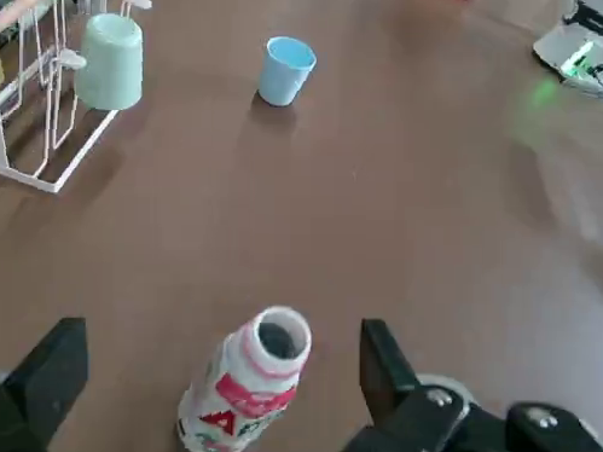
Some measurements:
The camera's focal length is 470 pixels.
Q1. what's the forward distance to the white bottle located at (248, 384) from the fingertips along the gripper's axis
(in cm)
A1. 11.3

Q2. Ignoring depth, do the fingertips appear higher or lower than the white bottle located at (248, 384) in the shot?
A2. higher

